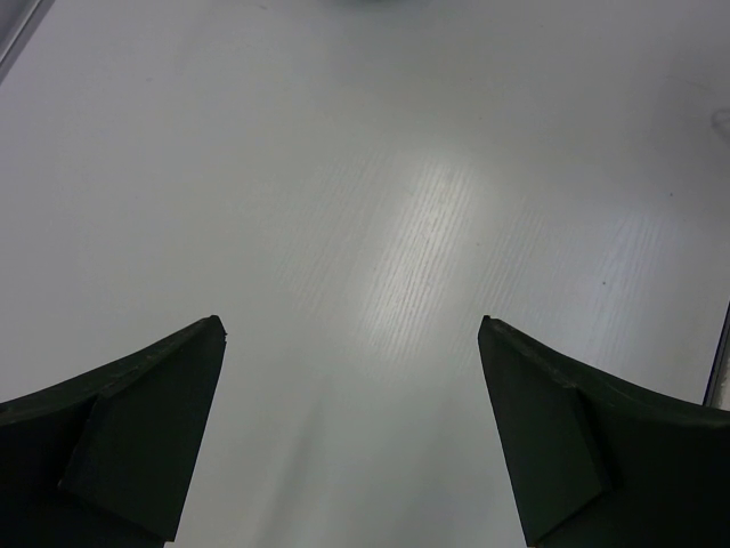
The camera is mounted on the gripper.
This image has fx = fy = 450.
Q1. What's the camera depth reading for the spot at pixel x=606, y=368, in millimetres? A rough figure will do. Digits only.
A1. 345

Q2. Tell me which of the spot at pixel x=551, y=500 and the spot at pixel x=244, y=267 is more distant from the lens.
A2. spot at pixel x=244, y=267

Q3. Estimate how far from the lens the spot at pixel x=18, y=257 is. Report lengths in millimetres. A rough figure will do. Digits only.
A3. 400

Q4. 210 mm: is the spot at pixel x=590, y=306 farther than that from the camera?
A4. Yes

Q5. Camera-to-spot at pixel x=203, y=408 range, in millimetres? A rough figure will do. Digits only.
A5. 133

